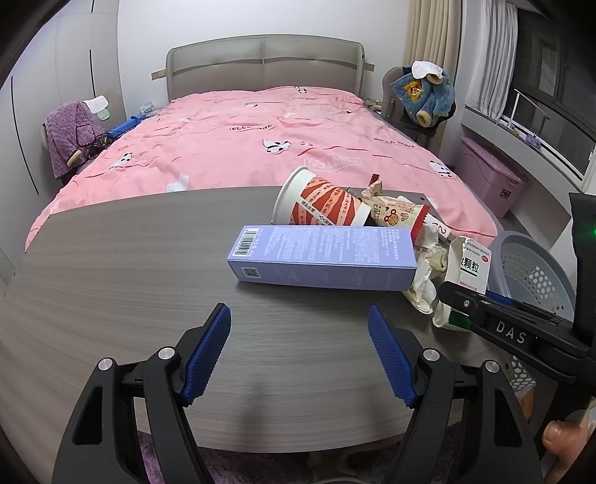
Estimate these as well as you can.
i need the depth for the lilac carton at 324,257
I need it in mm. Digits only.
169
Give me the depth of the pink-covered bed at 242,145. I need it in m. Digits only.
0.580
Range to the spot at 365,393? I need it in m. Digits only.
0.143
